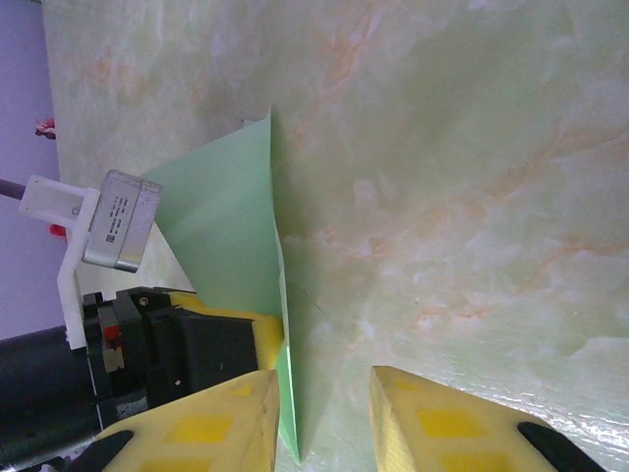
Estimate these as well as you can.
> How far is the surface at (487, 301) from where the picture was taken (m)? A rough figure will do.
0.15 m
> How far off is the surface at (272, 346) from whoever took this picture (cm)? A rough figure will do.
21 cm
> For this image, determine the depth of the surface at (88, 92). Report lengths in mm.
469 mm
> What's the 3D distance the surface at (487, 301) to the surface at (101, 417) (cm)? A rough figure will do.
16 cm
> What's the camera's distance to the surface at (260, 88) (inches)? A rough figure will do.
9 in
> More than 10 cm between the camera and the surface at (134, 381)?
Yes
